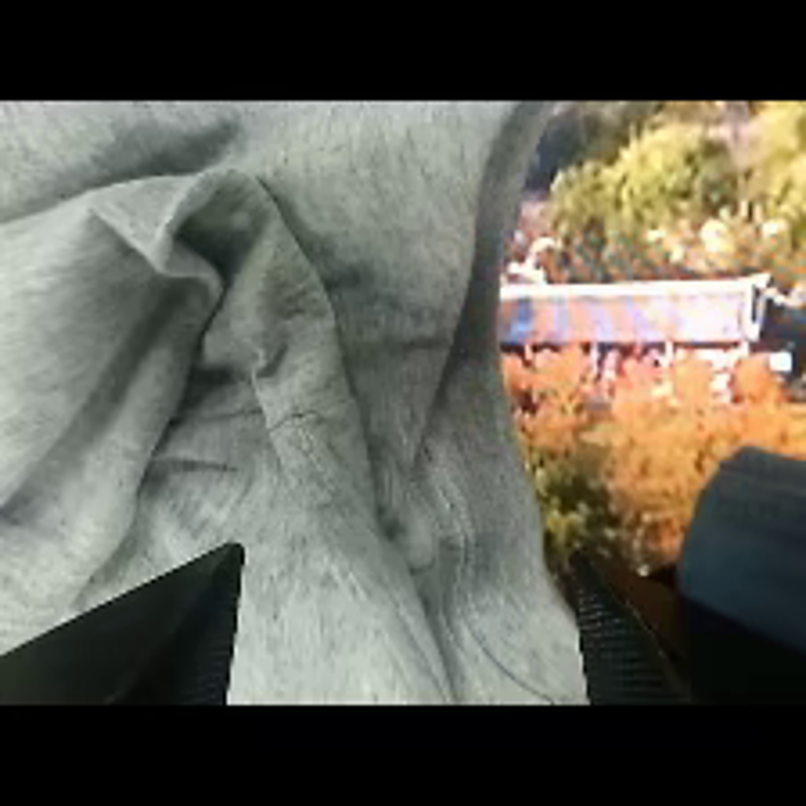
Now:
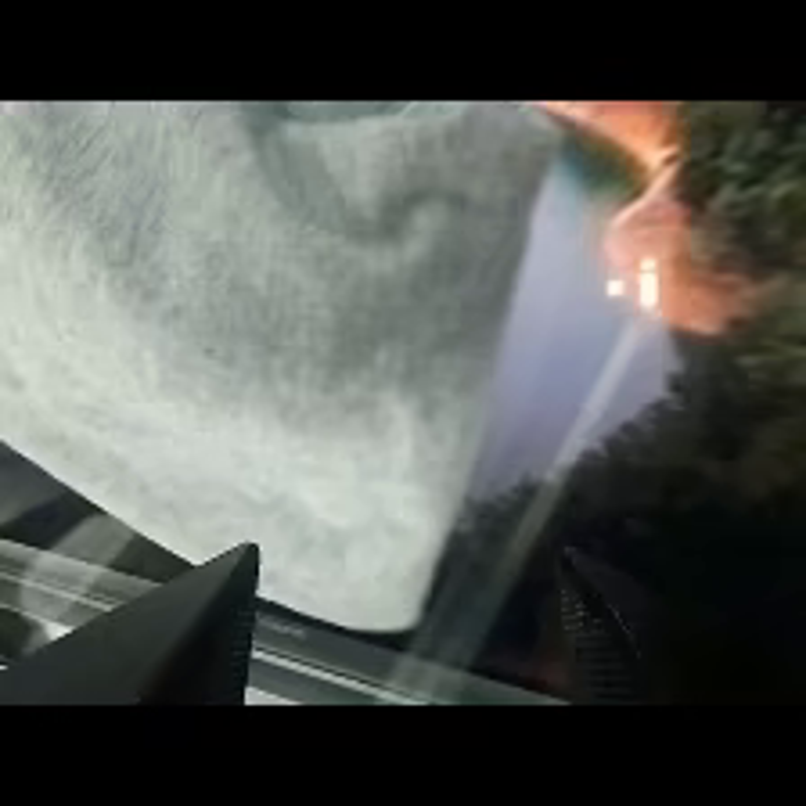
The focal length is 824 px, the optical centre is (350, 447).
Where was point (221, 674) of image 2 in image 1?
on the gripper
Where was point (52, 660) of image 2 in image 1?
on the gripper
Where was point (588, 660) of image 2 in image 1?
on the gripper
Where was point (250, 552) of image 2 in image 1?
on the gripper
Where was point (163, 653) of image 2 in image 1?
on the gripper
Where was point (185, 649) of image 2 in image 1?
on the gripper
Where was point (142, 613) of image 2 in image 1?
on the gripper
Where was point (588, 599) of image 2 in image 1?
on the gripper
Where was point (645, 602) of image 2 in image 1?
on the gripper
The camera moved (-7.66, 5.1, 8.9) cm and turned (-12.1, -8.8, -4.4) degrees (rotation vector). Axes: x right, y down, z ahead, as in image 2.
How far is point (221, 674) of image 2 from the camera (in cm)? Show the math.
Same point in image 1: it moves with the camera, so can't triangulate
Depth by eye ≈ 14.4 cm
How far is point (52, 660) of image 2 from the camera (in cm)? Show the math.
Same point in image 1: it moves with the camera, so can't triangulate
Depth by eye ≈ 11.0 cm
